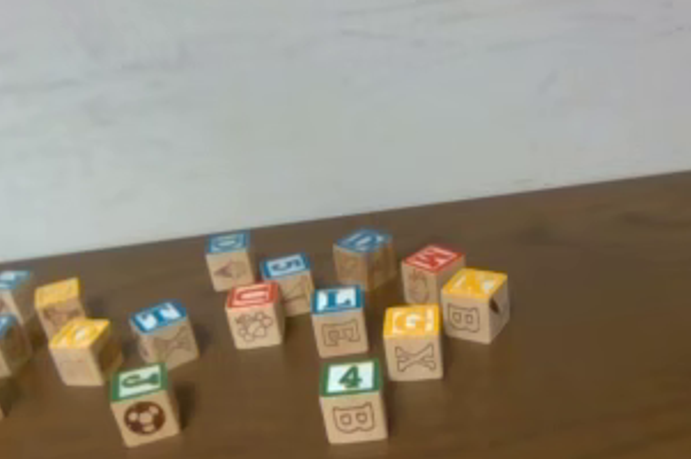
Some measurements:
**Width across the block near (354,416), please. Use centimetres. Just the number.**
2.9

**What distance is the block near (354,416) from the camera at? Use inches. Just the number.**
14.5

